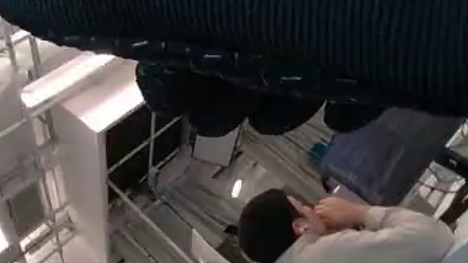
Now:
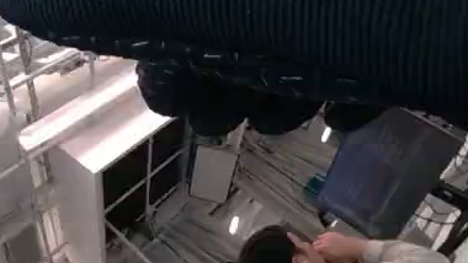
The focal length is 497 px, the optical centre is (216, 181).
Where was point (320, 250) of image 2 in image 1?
[321, 214]
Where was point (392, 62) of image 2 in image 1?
on the gripper
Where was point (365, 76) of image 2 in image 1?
on the gripper
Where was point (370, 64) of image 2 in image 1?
on the gripper
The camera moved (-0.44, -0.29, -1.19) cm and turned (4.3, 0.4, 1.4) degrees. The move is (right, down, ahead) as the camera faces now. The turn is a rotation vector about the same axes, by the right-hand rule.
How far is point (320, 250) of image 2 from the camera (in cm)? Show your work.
In image 1: (321, 214)
Lens distortion: small
Without the rotation = (321, 214) rotated by (-4.3, -0.4, -1.4) degrees = (319, 249)
Shift in x = 319 − 320 = -1 px, too small to triangulate
Depth ≈ 137.8 cm
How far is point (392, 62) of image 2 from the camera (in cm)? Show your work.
In image 1: it moves with the camera, so can't triangulate
Depth ≈ 6.5 cm
